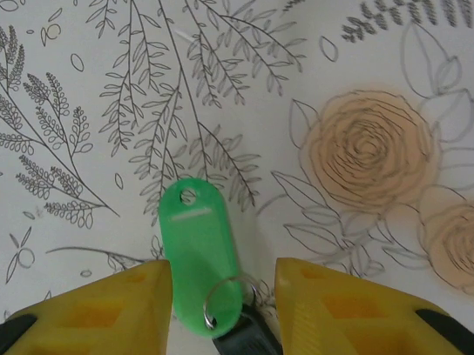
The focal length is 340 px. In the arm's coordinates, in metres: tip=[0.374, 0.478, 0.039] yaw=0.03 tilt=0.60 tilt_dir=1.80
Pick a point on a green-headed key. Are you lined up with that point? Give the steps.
Green-headed key: pixel (198, 242)
Where the gripper would land if lowered vertically: (227, 268)
Error right in the image ≈ -0.009 m
Error up in the image ≈ 0.008 m
Image right, in the arm's axes = (cos(yaw), sin(yaw)) = (cos(0.03), sin(0.03)) = (1.000, 0.030)
Image up, in the arm's axes = (-sin(yaw), cos(yaw)) = (-0.030, 1.000)
Move = error right * image right + error up * image up = -0.009 * (1.000, 0.030) + 0.008 * (-0.030, 1.000) = (-0.009, 0.008) m
Goal = tip + move = (0.374, 0.478) + (-0.009, 0.008) = (0.365, 0.486) m
Length of the move = sqrt((-0.009)^2 + 0.008^2) = 0.012 m
Lined up (within 0.02 m)? 0.012 < 0.02, so yes
